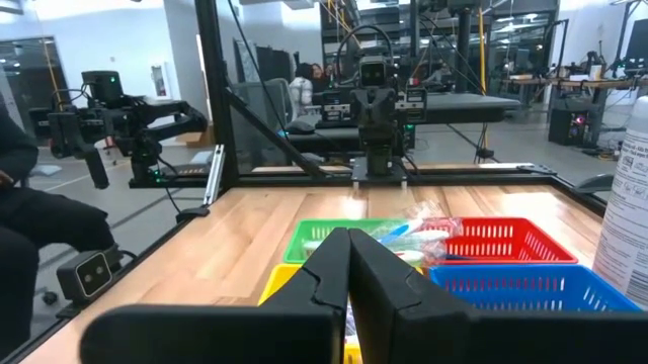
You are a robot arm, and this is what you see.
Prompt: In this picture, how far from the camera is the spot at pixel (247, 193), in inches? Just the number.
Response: 29.8

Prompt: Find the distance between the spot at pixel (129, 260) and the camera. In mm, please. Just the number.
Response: 542

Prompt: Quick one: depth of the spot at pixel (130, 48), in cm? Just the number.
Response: 418.4

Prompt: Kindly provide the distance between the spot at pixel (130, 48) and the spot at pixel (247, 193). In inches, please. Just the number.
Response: 176.8

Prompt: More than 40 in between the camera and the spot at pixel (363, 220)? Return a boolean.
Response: False

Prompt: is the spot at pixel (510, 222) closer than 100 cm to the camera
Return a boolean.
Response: True

